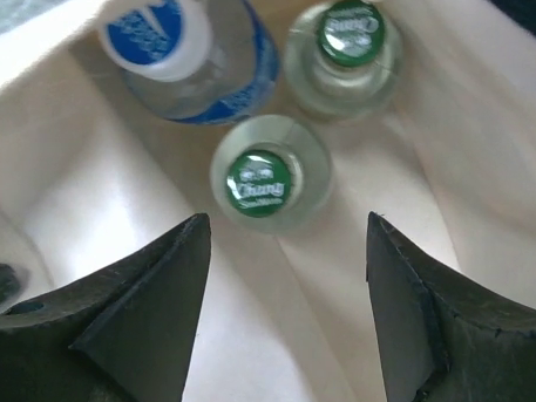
| TCP lateral offset to the green bottle at pixel (344, 48) | 2 centimetres right. |
| axial distance tip to the green bottle at pixel (344, 48) | 7 centimetres. |
| the canvas bag at pixel (49, 177) offset from gripper (L/R) | 9 centimetres left. |
| distance from camera to the canvas bag at pixel (49, 177) | 17 centimetres. |
